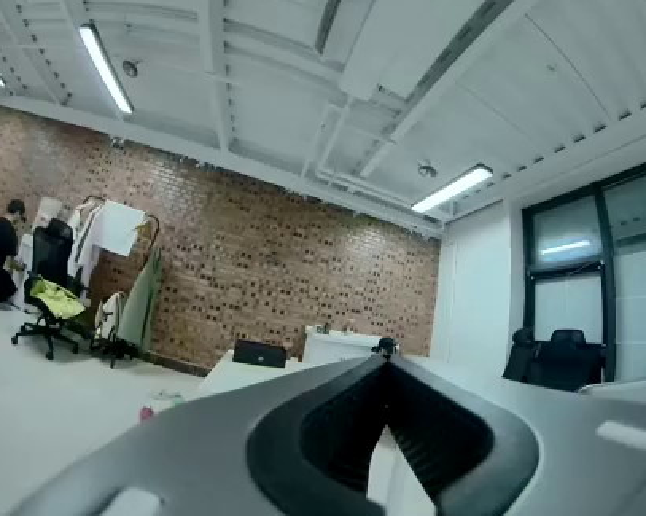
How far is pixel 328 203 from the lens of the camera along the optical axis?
121.64 inches

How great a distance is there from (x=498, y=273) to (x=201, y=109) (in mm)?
3864

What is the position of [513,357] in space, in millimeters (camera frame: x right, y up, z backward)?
(1651, -946, -1643)

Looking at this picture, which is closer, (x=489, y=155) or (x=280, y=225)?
(x=489, y=155)

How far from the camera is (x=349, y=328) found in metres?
2.884

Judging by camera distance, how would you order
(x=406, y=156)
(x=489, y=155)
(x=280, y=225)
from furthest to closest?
(x=280, y=225)
(x=406, y=156)
(x=489, y=155)

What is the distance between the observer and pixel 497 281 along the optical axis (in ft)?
7.097

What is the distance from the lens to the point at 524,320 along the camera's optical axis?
1948 millimetres

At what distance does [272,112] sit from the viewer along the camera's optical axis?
7.557 ft

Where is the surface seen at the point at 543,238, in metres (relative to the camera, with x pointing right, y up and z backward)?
(2.450, 0.200, -1.974)

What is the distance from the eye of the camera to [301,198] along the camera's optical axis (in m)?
3.023

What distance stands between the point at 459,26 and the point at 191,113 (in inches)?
115.36

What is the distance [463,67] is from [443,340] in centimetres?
302.3

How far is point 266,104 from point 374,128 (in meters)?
1.128

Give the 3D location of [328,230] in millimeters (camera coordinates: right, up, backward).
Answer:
(65, 352, -3038)

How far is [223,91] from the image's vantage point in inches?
80.88

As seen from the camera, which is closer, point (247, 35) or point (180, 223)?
point (247, 35)

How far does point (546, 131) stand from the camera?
1.359 metres

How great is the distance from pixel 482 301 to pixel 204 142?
390.8 centimetres

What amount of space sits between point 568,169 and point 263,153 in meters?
3.507

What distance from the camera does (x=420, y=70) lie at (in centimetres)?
114.8

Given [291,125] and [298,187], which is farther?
[298,187]

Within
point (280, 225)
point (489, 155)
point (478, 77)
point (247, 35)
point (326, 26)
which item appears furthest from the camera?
point (280, 225)
